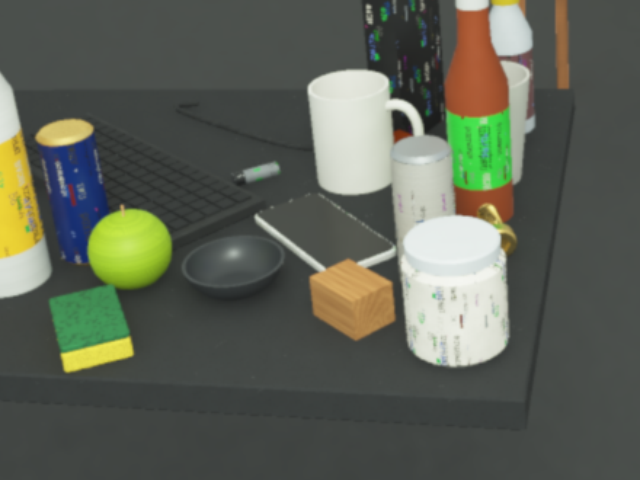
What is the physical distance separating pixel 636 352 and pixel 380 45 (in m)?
0.94

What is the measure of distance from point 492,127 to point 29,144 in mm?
575

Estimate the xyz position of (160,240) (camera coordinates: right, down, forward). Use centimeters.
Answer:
(-14.4, 0.1, 117.6)

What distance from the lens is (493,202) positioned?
1.23m

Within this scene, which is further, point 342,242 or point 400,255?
point 342,242

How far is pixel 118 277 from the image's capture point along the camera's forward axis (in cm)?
116.9

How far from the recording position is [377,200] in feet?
4.31

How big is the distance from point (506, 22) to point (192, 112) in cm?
41.7

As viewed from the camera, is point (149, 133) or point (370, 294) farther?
point (149, 133)

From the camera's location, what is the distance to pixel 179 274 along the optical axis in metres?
1.22

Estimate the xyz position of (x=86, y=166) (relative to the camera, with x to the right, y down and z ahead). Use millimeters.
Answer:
(-217, -69, 1207)

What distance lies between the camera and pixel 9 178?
116.9cm

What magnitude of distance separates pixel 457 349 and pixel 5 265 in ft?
1.45

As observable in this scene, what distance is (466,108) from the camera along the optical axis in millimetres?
1183

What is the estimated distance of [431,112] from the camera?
1446 mm

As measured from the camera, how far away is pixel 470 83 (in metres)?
1.17
